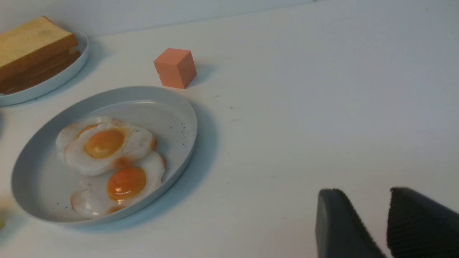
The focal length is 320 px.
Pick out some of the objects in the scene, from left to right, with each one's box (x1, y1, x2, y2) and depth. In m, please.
1. bread slice: [0, 16, 78, 82]; 0.454 m
2. bread slice: [0, 52, 80, 95]; 0.448 m
3. bread slice: [0, 48, 80, 92]; 0.466 m
4. gray plate: [0, 30, 89, 106]; 0.441 m
5. gray plate: [11, 86, 197, 226]; 0.319 m
6. fried egg: [56, 116, 121, 154]; 0.361 m
7. fried egg: [64, 123, 157, 176]; 0.317 m
8. fried egg: [71, 152, 165, 218]; 0.296 m
9. orange cube: [154, 48, 197, 89]; 0.387 m

